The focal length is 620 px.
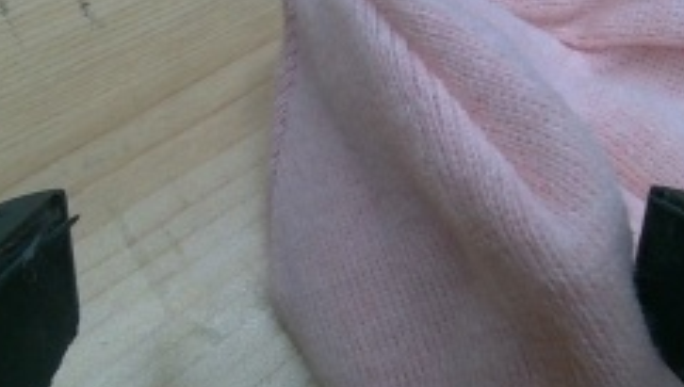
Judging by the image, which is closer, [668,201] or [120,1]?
[668,201]

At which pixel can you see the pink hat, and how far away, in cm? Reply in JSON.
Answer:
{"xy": [538, 122], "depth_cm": 9.7}

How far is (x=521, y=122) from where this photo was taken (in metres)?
0.099

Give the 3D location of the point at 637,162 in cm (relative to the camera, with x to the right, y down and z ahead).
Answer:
(6.4, -0.7, 14.0)

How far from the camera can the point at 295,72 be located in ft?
0.460

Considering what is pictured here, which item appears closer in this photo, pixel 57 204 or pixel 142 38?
pixel 57 204

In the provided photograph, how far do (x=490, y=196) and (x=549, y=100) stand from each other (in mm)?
17

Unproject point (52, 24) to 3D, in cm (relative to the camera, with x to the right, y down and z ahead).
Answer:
(-8.5, -5.0, 17.1)

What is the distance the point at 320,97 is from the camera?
134 mm

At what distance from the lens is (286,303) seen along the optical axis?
141 millimetres

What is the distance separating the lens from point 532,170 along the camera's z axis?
3.94 inches

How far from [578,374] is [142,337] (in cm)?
9.5

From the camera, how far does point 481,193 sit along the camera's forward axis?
101mm

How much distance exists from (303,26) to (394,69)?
0.034 m

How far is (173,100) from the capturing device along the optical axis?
16.5 cm

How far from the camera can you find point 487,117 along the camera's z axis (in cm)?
10.2

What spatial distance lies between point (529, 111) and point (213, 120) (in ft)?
0.304

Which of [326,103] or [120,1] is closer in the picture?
[326,103]
